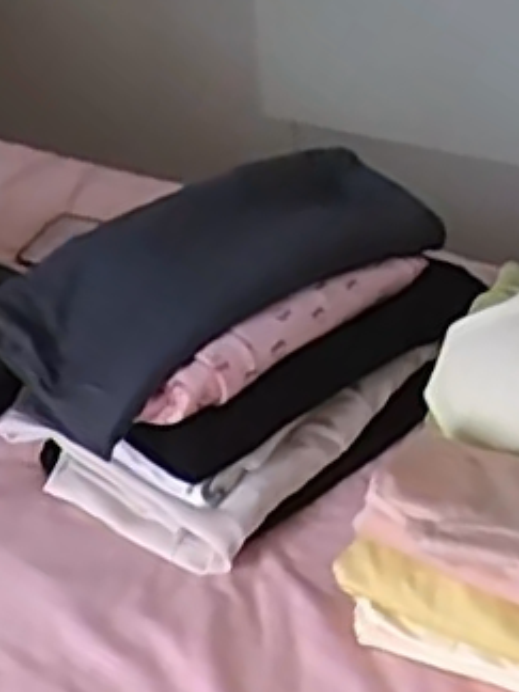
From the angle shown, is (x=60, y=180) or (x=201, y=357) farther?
(x=60, y=180)

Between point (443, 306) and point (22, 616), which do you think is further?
point (443, 306)

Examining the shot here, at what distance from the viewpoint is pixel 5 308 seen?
76.7 cm

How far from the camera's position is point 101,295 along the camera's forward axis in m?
0.788

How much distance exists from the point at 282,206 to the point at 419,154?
2.197ft

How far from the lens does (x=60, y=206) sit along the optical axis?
1.146 m

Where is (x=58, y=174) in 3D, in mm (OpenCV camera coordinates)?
(-197, -168, 1198)

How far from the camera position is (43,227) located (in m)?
1.134

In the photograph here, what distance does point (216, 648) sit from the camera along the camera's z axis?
0.706m

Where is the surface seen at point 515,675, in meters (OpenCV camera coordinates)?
(0.142, 0.183, 0.658)

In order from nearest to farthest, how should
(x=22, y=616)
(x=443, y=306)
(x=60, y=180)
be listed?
(x=22, y=616)
(x=443, y=306)
(x=60, y=180)

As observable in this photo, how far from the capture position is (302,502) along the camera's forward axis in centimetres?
80.6

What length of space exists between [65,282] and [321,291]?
0.168 metres

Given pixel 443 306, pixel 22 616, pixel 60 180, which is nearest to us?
pixel 22 616

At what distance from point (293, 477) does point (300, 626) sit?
115 mm

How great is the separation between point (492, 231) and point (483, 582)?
3.054ft

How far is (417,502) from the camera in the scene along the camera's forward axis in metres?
0.686

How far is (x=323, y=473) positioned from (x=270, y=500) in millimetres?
57

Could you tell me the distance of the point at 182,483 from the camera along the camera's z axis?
0.772m

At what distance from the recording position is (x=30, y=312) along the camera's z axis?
0.769 meters

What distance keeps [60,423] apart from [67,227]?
1.339 feet

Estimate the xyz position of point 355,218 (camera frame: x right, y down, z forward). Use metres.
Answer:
(0.068, -0.090, 0.870)
